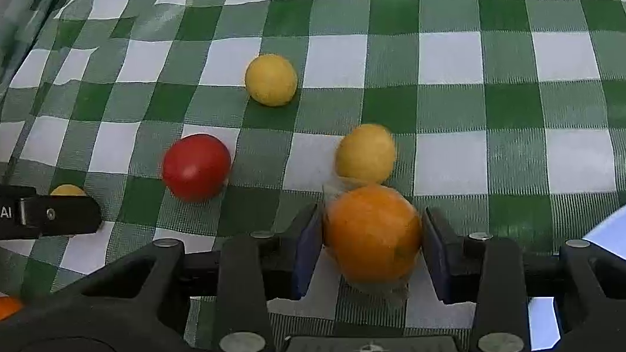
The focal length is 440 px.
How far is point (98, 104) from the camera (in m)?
0.233
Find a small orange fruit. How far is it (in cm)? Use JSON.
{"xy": [374, 229], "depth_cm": 13.3}
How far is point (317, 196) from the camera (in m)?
0.196
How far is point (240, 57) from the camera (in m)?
0.241
